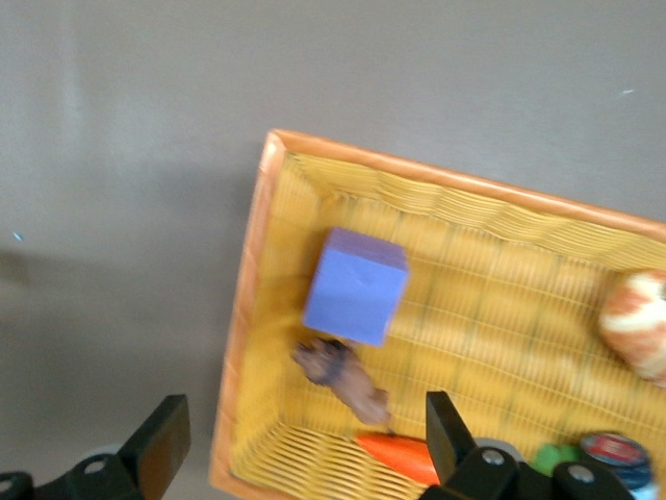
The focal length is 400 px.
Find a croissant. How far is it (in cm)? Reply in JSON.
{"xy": [638, 323], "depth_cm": 28.1}
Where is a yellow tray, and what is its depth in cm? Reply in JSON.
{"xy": [250, 311], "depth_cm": 28.9}
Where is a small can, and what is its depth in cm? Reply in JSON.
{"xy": [613, 454], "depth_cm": 31.2}
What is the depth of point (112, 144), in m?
0.357
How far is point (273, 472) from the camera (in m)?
0.330
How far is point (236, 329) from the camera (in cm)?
29.2
